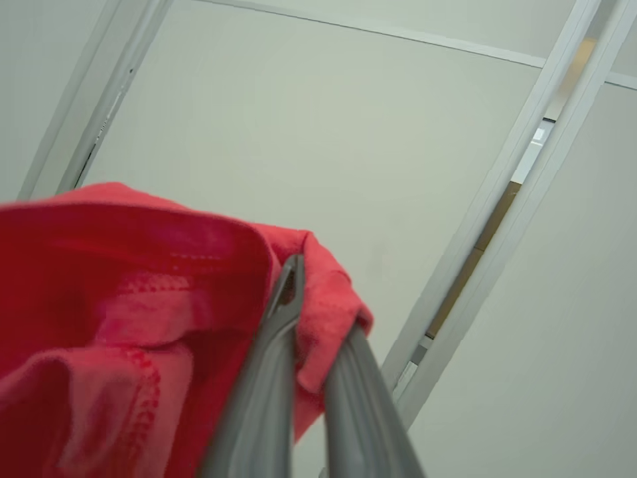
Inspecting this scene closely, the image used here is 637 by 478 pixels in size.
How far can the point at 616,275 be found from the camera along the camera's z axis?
487 mm

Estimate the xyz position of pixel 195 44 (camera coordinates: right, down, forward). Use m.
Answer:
(-0.316, -0.504, 0.816)

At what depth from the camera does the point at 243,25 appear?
0.78 meters

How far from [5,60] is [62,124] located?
0.18 meters

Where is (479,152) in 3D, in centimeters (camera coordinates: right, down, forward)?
(27.9, -15.0, 58.3)

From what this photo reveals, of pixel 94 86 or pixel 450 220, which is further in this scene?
pixel 94 86

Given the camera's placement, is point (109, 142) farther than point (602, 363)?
Yes

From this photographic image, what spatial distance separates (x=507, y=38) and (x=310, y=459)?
82.4 cm

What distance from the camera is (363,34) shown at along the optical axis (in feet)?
2.23

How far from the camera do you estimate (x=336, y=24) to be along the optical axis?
704mm

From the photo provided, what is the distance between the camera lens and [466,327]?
1.743 feet

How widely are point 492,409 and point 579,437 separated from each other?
0.11m

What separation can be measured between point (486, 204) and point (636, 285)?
22.8 cm

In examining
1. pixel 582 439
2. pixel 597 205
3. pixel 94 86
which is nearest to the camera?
pixel 582 439

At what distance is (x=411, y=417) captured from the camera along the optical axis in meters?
0.53

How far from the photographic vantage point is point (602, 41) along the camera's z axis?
1.700ft

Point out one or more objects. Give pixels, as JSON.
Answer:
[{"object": "garment", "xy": [91, 318]}]

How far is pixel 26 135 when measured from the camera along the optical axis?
2.645 ft
